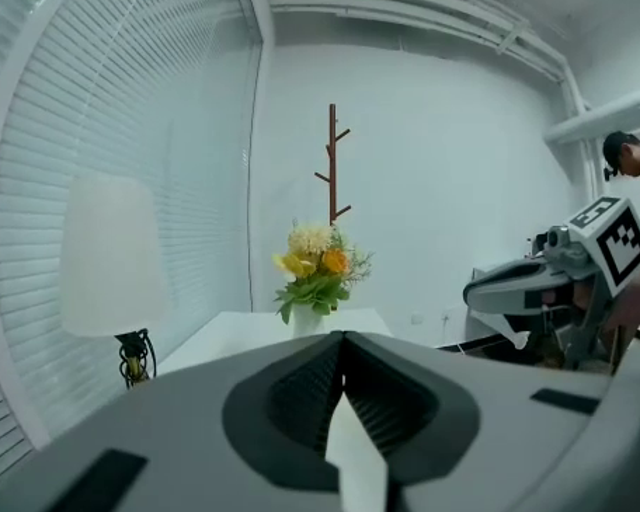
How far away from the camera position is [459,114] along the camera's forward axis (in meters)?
1.35

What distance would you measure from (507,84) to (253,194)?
9.031 ft

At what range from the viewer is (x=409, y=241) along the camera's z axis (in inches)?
59.18

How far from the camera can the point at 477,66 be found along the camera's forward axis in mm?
1268

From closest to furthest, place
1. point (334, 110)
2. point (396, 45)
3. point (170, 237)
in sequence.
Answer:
1. point (170, 237)
2. point (334, 110)
3. point (396, 45)

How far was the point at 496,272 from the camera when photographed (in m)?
0.20

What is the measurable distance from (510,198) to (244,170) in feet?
7.17

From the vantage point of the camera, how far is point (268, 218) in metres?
1.47

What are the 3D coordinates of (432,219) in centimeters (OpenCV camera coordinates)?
(87.0, -26.7, 147.9)

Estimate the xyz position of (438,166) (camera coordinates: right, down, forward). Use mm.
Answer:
(937, -696, 1421)

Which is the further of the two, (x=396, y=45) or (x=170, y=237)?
(x=396, y=45)

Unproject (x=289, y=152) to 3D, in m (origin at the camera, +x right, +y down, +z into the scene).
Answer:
(-0.230, -0.745, 1.412)

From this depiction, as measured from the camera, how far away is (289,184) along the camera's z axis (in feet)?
4.73

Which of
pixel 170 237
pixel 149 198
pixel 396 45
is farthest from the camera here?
pixel 396 45

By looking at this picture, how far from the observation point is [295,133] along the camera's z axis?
1.40m

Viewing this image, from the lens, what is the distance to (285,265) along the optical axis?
302mm

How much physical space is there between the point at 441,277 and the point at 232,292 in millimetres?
1482

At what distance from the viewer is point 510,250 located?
1503mm

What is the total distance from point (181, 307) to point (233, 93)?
0.99 metres

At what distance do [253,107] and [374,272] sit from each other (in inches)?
55.89

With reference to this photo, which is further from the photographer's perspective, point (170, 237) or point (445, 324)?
point (445, 324)

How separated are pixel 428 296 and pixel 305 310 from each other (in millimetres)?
1542

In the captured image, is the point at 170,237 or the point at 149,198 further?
the point at 170,237
